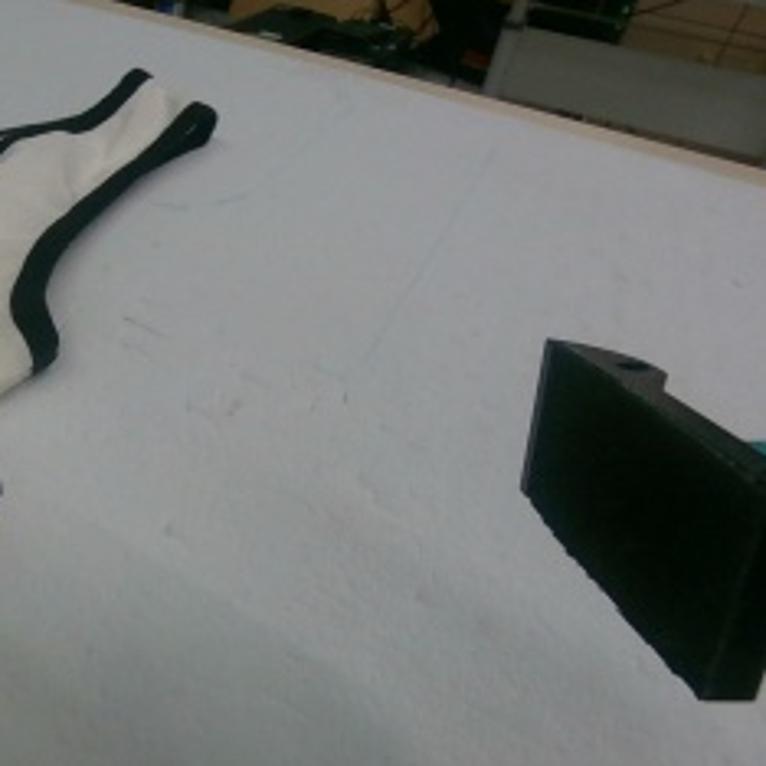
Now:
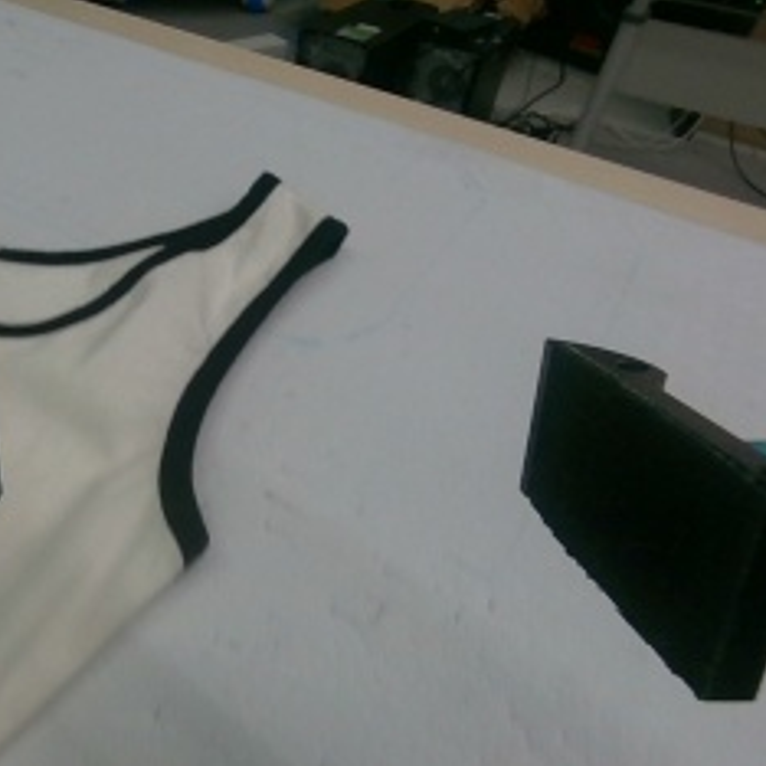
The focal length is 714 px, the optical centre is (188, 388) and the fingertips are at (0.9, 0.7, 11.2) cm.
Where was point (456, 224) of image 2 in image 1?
[326, 123]
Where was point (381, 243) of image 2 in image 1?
[252, 136]
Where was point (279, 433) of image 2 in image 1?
[140, 270]
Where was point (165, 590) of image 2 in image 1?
[13, 390]
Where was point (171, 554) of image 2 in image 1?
[22, 362]
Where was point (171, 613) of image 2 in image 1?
[21, 411]
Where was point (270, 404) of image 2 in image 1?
[131, 248]
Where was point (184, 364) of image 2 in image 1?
[46, 216]
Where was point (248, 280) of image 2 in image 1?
[117, 157]
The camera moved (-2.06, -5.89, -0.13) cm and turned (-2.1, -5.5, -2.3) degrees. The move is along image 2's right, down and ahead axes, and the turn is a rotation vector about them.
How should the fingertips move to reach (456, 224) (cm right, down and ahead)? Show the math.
Match in image 1: (326, 123)
Lens distortion: small
With the camera's turn undone = (326, 123) rotated by (2.1, 5.5, 2.3) degrees = (413, 93)
Disparity in y = 93 - 224 = -131 px
Pixels from centre = 93 - 388 = -295 px
Depth = (focal length * move down - pixels from centre * move ahead) / disparity = (714 * (-5.89) - (-295) * (-0.13)) / (-131) = (-4205.46 - 38.35) / (-131) = -4243.81 / (-131) = 32.4 cm
Right of the camera = (x - centre x) * depth / focal length = (456 - 188) * 32.4 / 714 = 12.2 cm
Down from the camera = (y - centre y) * depth / focal length = (224 - 388) * 32.4 / 714 = -7.4 cm
Offset = (right, down, depth) - fingertips = (12.2, -7.4, 32.4) - (0.9, 0.7, 11.2) = (11.3, -8.1, 21.2) cm
If I closed now, would that point be between the fingertips? no
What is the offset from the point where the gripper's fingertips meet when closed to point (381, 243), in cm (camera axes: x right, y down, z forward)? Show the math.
Match in image 1: (252, 136)
Lens distortion: small
With the camera's turn undone = (252, 136) rotated by (2.1, 5.5, 2.3) degrees = (334, 107)
Disparity in y = 107 - 243 = -136 px
Pixels from centre = 107 - 388 = -281 px
Depth = (focal length * move down - pixels from centre * move ahead) / disparity = (714 * (-5.89) - (-281) * (-0.13)) / (-136) = (-4205.46 - 36.53) / (-136) = -4241.99 / (-136) = 31.2 cm
Right of the camera = (x - centre x) * depth / focal length = (381 - 188) * 31.2 / 714 = 8.4 cm
Down from the camera = (y - centre y) * depth / focal length = (243 - 388) * 31.2 / 714 = -6.3 cm
Offset = (right, down, depth) - fingertips = (8.4, -6.3, 31.2) - (0.9, 0.7, 11.2) = (7.5, -7.0, 20.0) cm
If I closed now, would that point be between the fingertips? no
